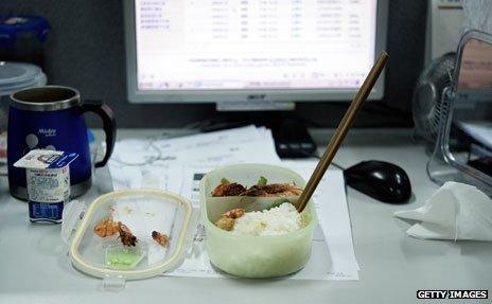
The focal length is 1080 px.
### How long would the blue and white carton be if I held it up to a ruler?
Approx. 0.08 metres.

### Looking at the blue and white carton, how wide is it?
Approx. 0.05 metres.

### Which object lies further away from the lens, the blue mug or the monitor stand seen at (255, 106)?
The monitor stand.

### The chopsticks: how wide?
Approx. 0.01 metres.

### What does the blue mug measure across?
Approx. 0.13 metres.

